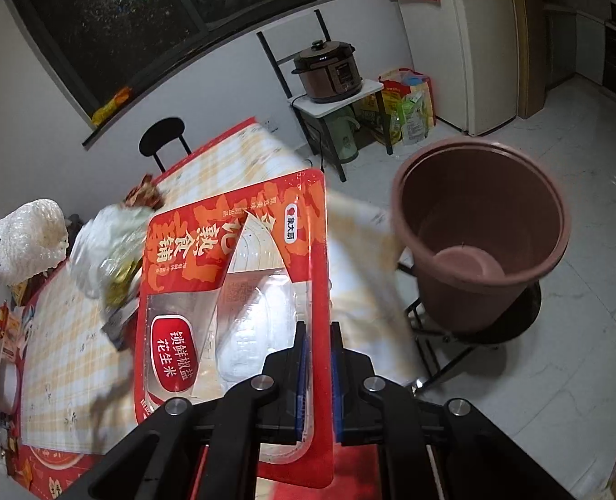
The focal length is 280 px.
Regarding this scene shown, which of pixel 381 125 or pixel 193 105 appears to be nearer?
pixel 193 105

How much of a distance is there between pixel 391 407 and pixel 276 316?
0.06m

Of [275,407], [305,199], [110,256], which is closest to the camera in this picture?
[275,407]

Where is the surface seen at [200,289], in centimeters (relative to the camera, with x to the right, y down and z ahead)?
(-5.5, 2.0, 13.5)

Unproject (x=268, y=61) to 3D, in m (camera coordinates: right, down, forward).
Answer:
(-0.214, -0.987, 1.213)

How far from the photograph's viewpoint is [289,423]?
0.208ft

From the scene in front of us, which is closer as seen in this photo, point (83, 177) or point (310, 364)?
point (310, 364)

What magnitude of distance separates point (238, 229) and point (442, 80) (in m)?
1.63

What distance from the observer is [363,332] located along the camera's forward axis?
21.4 centimetres

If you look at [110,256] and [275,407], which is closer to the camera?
[275,407]

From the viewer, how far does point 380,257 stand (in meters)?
0.35

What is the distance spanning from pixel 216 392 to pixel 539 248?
0.45 meters

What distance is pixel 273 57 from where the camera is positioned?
120.3 centimetres

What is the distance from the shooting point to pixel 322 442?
0.283 feet

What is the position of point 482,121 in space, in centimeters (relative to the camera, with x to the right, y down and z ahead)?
(96.2, -72.6, 120.9)

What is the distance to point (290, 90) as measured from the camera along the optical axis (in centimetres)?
136.7

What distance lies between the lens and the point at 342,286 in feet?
0.79

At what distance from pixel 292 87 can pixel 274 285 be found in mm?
1545

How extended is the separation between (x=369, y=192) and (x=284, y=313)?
4.321ft

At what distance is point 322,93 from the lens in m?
1.12

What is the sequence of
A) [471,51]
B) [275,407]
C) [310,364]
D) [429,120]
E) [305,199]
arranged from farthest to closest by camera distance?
[429,120]
[471,51]
[305,199]
[310,364]
[275,407]

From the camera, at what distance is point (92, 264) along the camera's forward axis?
1.024 feet

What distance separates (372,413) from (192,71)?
59.31 inches
